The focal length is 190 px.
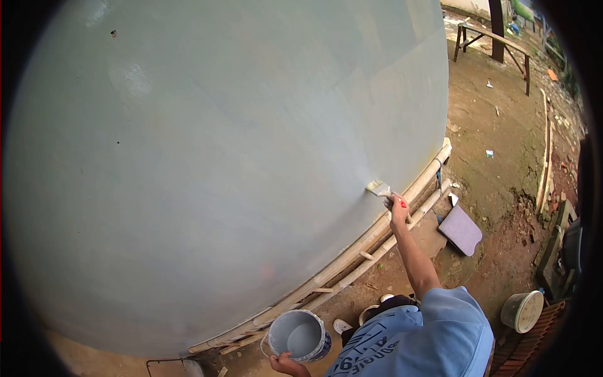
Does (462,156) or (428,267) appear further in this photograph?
(462,156)

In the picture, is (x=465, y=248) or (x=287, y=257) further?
(x=465, y=248)

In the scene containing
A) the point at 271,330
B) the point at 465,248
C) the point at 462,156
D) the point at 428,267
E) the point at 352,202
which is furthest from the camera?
the point at 462,156

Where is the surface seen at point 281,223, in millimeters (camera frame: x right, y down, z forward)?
(-62, 134, 631)

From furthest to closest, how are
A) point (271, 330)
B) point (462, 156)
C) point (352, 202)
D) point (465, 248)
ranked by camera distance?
1. point (462, 156)
2. point (465, 248)
3. point (352, 202)
4. point (271, 330)

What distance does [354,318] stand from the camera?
4.070ft

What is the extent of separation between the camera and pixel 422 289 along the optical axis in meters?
0.360

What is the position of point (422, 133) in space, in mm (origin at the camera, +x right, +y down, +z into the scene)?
(602, -248, 793)

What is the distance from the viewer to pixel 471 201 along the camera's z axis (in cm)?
120.3

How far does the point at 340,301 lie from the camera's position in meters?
1.351

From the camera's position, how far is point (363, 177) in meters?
0.717

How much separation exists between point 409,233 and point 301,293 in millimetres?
859

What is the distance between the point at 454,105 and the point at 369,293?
2.273 meters

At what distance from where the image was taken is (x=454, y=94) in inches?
64.76

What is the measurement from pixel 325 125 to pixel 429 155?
935 millimetres

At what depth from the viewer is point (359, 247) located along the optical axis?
3.504ft

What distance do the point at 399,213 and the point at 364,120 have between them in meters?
0.334

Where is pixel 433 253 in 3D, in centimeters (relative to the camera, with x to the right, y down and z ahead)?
(101.4, 52.9, 113.9)

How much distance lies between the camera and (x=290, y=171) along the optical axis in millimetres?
497

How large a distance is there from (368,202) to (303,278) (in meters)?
0.639

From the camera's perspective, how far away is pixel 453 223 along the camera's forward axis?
3.752 feet

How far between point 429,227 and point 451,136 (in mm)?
1060

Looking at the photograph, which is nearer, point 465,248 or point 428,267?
point 428,267
